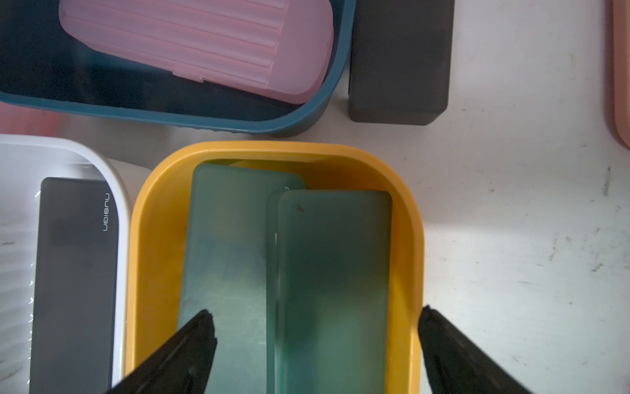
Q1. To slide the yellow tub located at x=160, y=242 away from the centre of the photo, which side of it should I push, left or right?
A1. Right

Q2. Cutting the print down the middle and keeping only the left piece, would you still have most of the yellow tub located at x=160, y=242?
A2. Yes

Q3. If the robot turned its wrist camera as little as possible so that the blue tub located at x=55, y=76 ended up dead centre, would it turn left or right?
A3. Left

